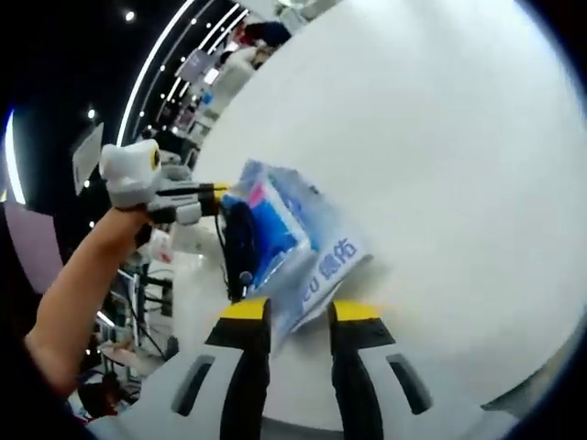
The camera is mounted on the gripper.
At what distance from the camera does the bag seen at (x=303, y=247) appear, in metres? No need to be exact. 0.14 metres
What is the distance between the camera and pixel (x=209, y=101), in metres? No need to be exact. 3.39 metres
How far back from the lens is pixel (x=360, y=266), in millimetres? 127 millimetres
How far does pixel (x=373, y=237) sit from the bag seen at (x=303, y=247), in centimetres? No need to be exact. 5 centimetres
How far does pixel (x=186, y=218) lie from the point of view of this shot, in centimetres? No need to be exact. 20 centimetres
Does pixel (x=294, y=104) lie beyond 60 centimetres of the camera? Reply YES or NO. NO
